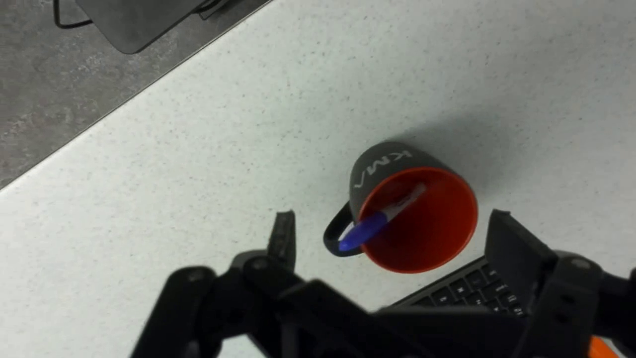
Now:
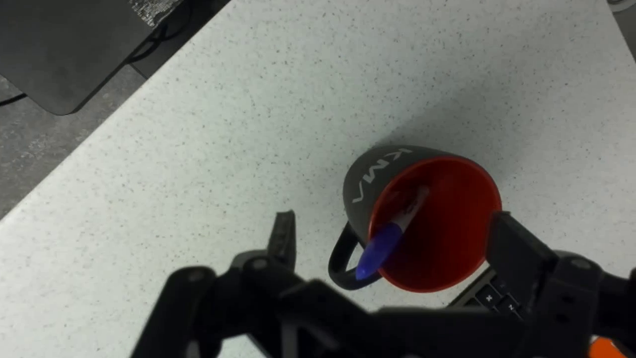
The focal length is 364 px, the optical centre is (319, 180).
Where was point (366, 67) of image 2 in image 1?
[394, 70]
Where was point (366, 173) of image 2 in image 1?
[370, 165]
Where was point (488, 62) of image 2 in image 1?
[508, 85]
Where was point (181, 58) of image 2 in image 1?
[235, 35]
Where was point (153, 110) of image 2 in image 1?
[204, 74]
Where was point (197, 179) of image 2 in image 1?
[230, 138]
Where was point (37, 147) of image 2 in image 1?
[93, 63]
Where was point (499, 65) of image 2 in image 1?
[518, 90]
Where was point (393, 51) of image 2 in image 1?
[421, 60]
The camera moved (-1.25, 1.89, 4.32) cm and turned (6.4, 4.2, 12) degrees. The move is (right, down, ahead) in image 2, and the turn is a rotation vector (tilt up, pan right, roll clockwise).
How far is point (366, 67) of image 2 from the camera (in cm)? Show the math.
Match in image 1: (394, 70)
Lens distortion: small
With the camera's turn undone = (394, 70) rotated by (-6.4, -4.2, -12) degrees = (346, 104)
Shift in y = 104 - 67 = 37 px
Pixels from centre = 104 - 180 = -76 px
Depth = (focal length * move down - pixels from centre * move ahead) / shift = (364 * 1.89 - (-76) * 4.32) / 37 = (687.96 - (-328.32)) / 37 = 1016.28 / 37 = 27.5 cm
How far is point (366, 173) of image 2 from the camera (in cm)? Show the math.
Match in image 1: (370, 165)
Lens distortion: small
With the camera's turn undone = (370, 165) rotated by (-6.4, -4.2, -12) degrees = (343, 198)
Shift in y = 198 - 173 = 25 px
Pixels from centre = 198 - 180 = 18 px
Depth = (focal length * move down - pixels from centre * move ahead) / shift = (364 * 1.89 - 18 * 4.32) / 25 = (687.96 - 77.76) / 25 = 610.2 / 25 = 24.4 cm
